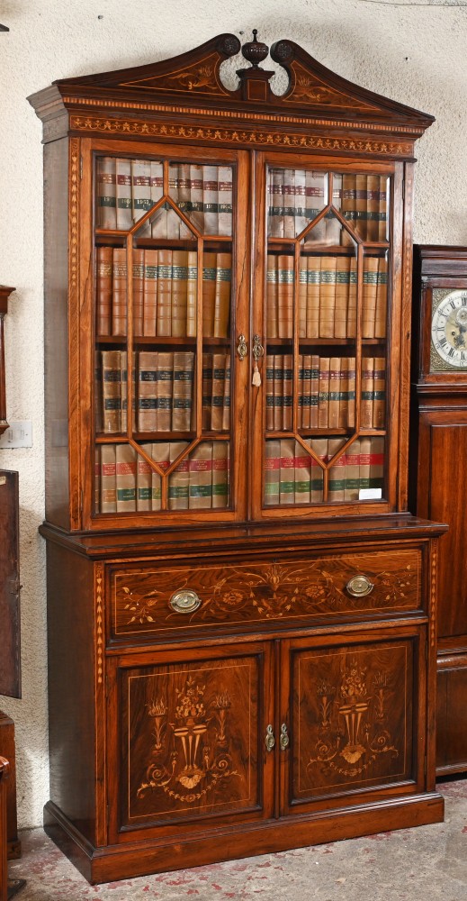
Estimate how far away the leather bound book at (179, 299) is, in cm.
345.1
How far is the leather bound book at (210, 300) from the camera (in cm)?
348.6
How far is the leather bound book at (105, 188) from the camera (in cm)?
331.8
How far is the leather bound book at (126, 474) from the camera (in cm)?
342.4
